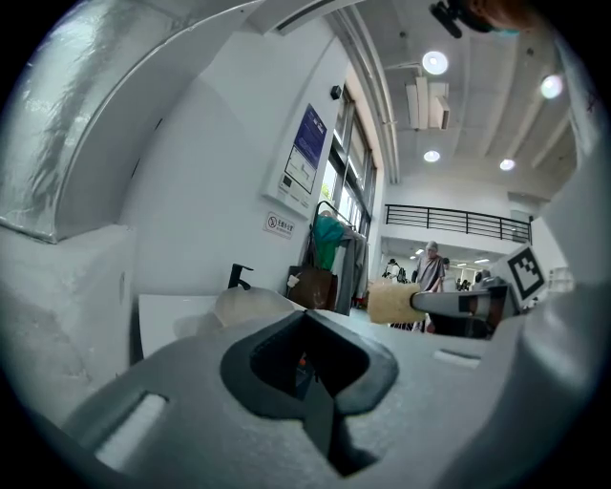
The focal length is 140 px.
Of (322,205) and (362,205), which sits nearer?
(322,205)

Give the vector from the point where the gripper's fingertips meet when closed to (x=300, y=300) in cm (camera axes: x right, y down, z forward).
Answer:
(-4.6, 32.0, 78.1)

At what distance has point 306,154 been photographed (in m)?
0.944

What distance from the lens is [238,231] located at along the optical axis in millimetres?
663

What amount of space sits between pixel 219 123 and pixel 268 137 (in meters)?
0.296

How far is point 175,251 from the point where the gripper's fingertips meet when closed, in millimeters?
602

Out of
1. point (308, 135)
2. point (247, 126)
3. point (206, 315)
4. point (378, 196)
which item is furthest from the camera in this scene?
point (378, 196)

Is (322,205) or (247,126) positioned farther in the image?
(322,205)

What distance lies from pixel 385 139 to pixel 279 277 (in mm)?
4860

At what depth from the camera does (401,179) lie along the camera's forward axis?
488.1 cm

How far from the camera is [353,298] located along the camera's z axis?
58.21 inches

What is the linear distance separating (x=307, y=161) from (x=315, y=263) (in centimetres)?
75.4

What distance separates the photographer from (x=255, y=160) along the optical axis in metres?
0.667

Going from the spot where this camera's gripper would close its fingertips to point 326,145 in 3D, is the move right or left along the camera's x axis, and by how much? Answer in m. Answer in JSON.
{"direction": "right", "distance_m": 0.169}

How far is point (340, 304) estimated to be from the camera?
42.60 inches

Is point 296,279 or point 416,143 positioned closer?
point 296,279

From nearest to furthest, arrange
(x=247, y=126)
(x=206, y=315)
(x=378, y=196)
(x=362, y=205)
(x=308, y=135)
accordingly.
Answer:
(x=206, y=315), (x=247, y=126), (x=308, y=135), (x=362, y=205), (x=378, y=196)

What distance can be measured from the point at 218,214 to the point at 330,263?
0.901m

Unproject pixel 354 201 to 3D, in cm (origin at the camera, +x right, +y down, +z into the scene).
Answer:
(107.3, -92.3, 303.6)

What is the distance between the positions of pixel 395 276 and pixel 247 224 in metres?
4.897

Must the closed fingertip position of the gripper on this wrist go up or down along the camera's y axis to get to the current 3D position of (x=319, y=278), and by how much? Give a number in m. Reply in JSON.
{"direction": "down", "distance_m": 0.171}

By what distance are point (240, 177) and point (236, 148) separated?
0.458 ft

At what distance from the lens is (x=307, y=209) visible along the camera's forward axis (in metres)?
1.046

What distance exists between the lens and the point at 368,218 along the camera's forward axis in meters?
4.113

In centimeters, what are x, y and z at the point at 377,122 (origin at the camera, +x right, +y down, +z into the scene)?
(185.5, -312.4, 287.7)

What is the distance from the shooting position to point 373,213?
436.7 centimetres

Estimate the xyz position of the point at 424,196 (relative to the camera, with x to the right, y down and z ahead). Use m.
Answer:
(4.439, -1.746, 4.391)
